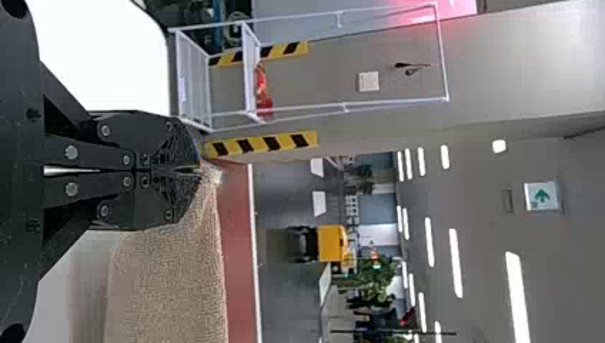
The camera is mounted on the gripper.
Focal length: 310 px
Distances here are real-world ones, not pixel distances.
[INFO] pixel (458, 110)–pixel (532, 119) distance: 0.41 m
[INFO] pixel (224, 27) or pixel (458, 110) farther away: pixel (224, 27)
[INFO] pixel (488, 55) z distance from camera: 1.82 m
